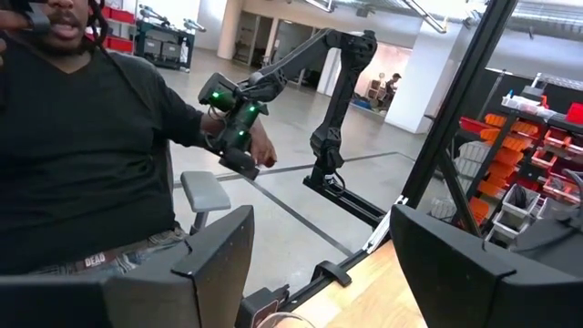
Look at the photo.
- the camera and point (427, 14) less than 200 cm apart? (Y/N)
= N
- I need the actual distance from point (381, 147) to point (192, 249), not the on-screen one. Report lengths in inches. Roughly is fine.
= 196
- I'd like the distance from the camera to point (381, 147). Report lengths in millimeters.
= 4813
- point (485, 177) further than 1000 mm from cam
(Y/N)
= Y
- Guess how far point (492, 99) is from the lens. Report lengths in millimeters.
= 3701
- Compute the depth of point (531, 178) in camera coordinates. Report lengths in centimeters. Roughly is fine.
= 192
